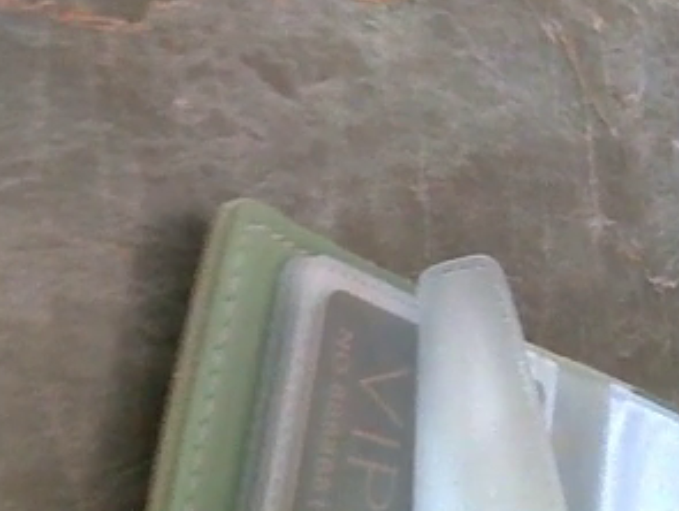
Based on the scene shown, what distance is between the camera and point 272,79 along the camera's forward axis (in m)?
0.13

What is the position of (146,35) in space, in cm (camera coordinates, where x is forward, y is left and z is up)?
(11.2, 2.4, 2.7)

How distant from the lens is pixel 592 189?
7.20 inches

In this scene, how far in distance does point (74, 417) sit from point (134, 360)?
10mm

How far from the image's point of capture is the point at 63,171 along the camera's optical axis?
3.99 inches

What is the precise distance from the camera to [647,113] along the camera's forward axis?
0.659 ft

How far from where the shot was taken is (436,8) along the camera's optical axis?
0.15m

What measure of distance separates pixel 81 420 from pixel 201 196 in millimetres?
33

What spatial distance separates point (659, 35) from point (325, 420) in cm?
13.5

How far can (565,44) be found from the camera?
0.18 meters

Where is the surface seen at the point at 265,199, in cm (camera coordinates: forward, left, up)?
(12.3, 1.0, 0.8)

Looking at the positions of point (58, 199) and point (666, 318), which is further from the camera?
point (666, 318)

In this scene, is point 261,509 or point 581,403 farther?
point 581,403

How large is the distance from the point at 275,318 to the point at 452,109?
0.199 feet

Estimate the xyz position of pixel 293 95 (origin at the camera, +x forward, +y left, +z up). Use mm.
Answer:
(129, 7, 22)

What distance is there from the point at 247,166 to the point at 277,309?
0.073 ft

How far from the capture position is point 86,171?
10.4 centimetres

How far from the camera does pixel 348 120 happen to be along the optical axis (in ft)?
0.45

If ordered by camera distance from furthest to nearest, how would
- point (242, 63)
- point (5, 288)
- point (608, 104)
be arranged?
point (608, 104)
point (242, 63)
point (5, 288)

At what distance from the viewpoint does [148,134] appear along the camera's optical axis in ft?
0.36

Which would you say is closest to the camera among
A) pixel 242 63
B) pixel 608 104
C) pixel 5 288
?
pixel 5 288

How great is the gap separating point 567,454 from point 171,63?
8.8 centimetres

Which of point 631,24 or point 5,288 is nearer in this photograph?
point 5,288
